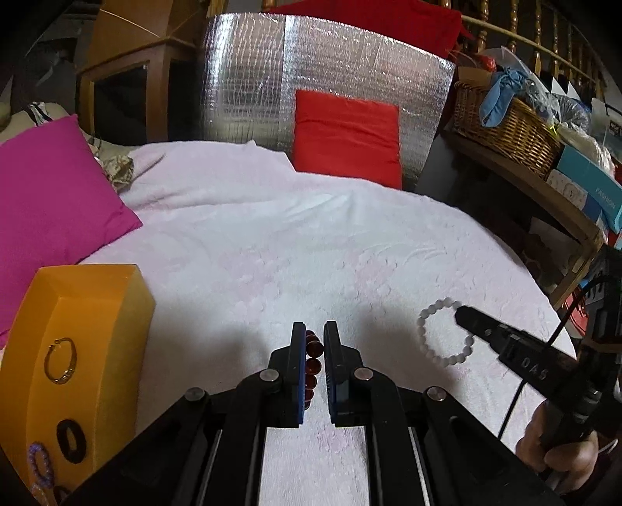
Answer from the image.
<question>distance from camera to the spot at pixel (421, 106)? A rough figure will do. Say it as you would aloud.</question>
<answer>seven hundred fifty-six millimetres</answer>
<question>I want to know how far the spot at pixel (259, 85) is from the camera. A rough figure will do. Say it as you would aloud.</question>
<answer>seven hundred seven millimetres</answer>
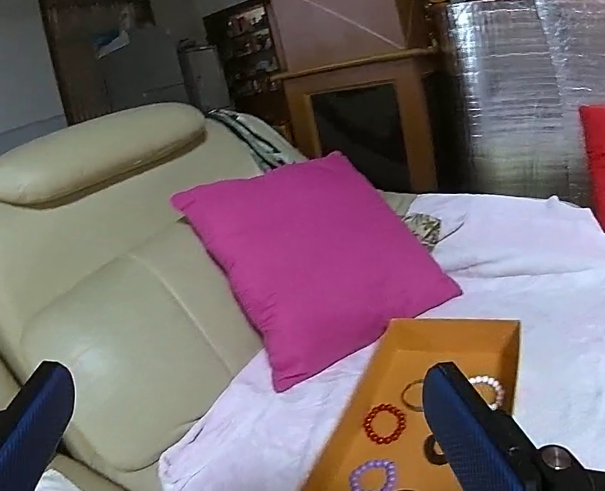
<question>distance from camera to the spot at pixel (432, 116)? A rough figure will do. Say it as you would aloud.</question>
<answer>one thousand one hundred eighty-one millimetres</answer>
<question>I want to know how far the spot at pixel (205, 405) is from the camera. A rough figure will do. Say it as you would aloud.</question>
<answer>six hundred twenty millimetres</answer>
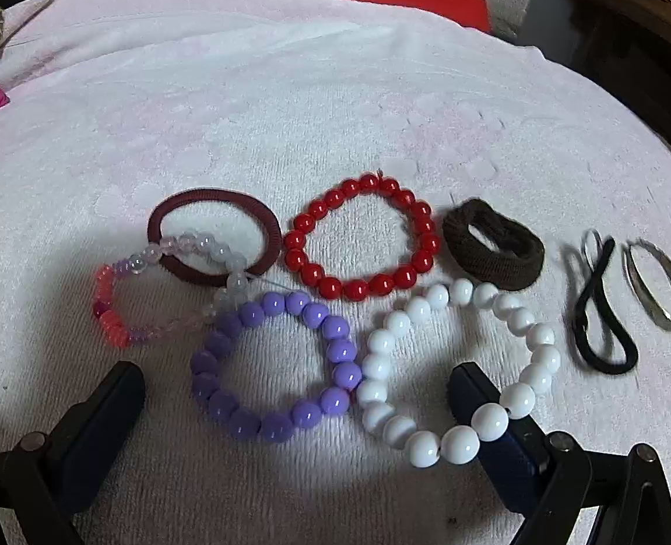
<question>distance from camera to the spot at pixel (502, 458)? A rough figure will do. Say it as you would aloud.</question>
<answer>seventy-four millimetres</answer>
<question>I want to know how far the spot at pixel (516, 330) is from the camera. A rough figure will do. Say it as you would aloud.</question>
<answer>one hundred seventeen millimetres</answer>
